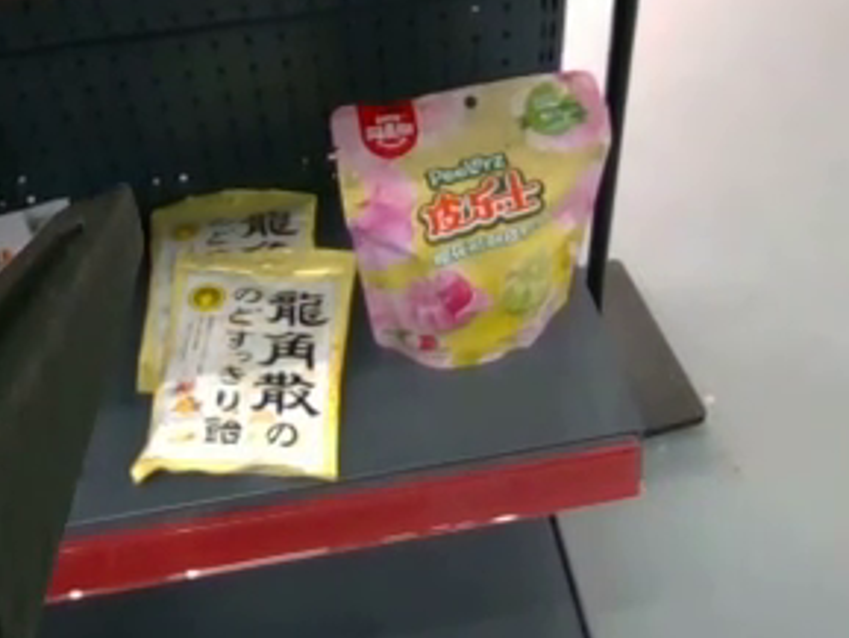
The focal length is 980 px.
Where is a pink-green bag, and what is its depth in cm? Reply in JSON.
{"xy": [474, 207], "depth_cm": 62.0}
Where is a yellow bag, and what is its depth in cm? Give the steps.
Location: (242, 360)
Opposite edges: (164, 359), (342, 376)
Size in pixels = √((342 - 164)² + (376 - 359)²) = 179 px
Actual size ≈ 12.4 cm
Distance = focal length · actual size / size in pixels = 980 · 12.4 / 179 = 67.9 cm
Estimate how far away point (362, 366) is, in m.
0.702
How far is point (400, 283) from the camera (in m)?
0.648
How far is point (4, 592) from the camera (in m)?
0.087
